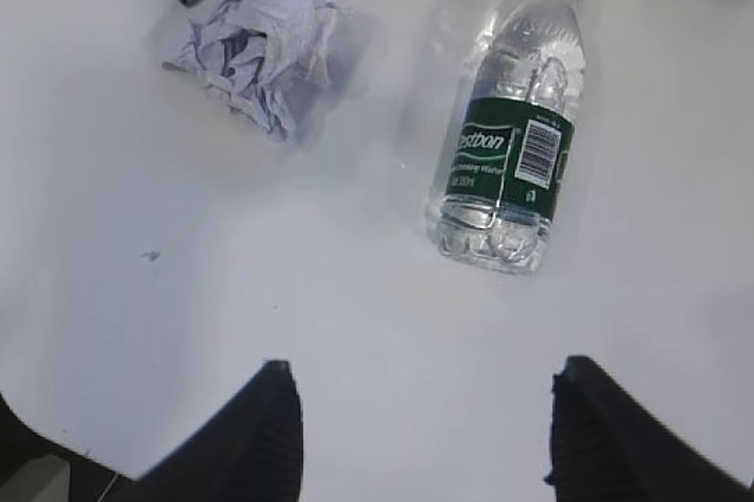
1. How much farther forward along the gripper's axis is the bottle near (511, 136) than the fingertips?
A: 47.9 cm B: 23.5 cm
B
2. how far ahead of the gripper tips is the paper near (255, 47) along its axis
A: 102.2 cm B: 48.2 cm C: 22.7 cm
C
3. Which way should you move, and how far in each direction, so you point directly at the paper near (255, 47)?
A: left: 7.4 cm, down: 2.1 cm B: right: 7.4 cm, down: 2.1 cm C: right: 7.4 cm, up: 2.1 cm D: left: 7.4 cm, up: 2.1 cm
D
4. Is the bottle near (511, 136) sitting left or right of the fingertips?
A: right B: left
A
